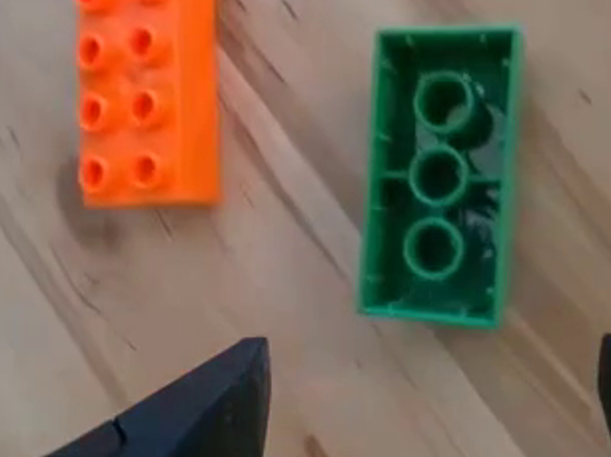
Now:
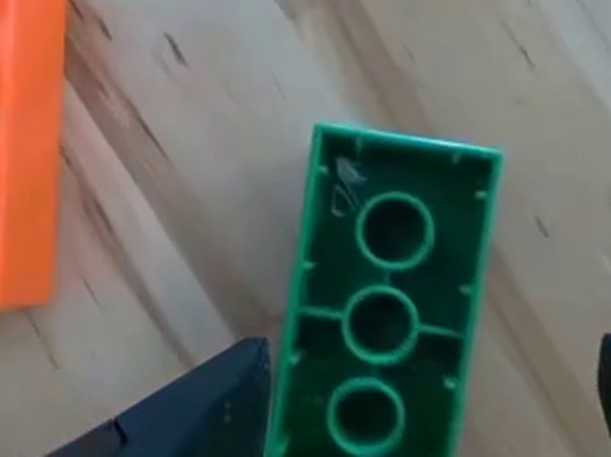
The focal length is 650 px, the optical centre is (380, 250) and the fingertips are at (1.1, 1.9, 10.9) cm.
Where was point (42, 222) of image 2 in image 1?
[208, 139]
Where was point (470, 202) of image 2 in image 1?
[498, 69]
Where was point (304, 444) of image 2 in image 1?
[390, 275]
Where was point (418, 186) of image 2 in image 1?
[458, 65]
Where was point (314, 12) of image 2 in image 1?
out of view
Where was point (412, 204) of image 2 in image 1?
[455, 79]
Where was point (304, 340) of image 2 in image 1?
[386, 197]
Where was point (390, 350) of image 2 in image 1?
[447, 193]
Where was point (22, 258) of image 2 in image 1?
[194, 162]
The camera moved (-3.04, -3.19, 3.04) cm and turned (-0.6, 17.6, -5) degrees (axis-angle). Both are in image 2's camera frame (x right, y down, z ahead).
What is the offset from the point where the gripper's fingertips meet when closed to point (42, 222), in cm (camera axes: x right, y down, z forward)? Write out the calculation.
Same point in image 1: (208, 139)
Lens distortion: small
Without the rotation = (208, 139) rotated by (0.6, -17.6, 5) degrees = (-20, 89)
Disparity in y = 89 − 222 = -133 px
Pixels from centre = 89 − 250 = -161 px
Depth = (focal length × move down − pixels from centre × move ahead) / disparity = (650 × (-3.19) − (-161) × 3.04) / (-133) = (-2073.5 − (-489.44)) / (-133) = -1584.06 / (-133) = 11.9 cm
Right of the camera = (x − centre x) × depth / focal length = (42 − 380) × 11.9 / 650 = -6.2 cm
Down from the camera = (y − centre y) × depth / focal length = (222 − 250) × 11.9 / 650 = -0.5 cm
Offset = (right, down, depth) − fingertips = (-6.2, -0.5, 11.9) − (1.1, 1.9, 10.9) = (-7.3, -2.4, 1.0) cm
Would the fingertips close on that exact spot? no
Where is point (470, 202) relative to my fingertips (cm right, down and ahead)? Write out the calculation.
Same point in image 1: (498, 69)
Lens distortion: small
Without the rotation = (498, 69) rotated by (0.6, -17.6, 5) degrees = (312, 66)
Disparity in x = 312 − 470 = -158 px
Pixels from centre = 312 − 380 = -68 px
Depth = (focal length × move right − pixels from centre × move ahead) / disparity = (650 × (-3.04) − (-68) × 3.04) / (-158) = (-1976 − (-206.72)) / (-158) = -1769.28 / (-158) = 11.2 cm
Right of the camera = (x − centre x) × depth / focal length = (470 − 380) × 11.2 / 650 = 1.6 cm
Down from the camera = (y − centre y) × depth / focal length = (202 − 250) × 11.2 / 650 = -0.8 cm
Offset = (right, down, depth) − fingertips = (1.6, -0.8, 11.2) − (1.1, 1.9, 10.9) = (0.5, -2.7, 0.3) cm
Would the fingertips close on that exact spot? no
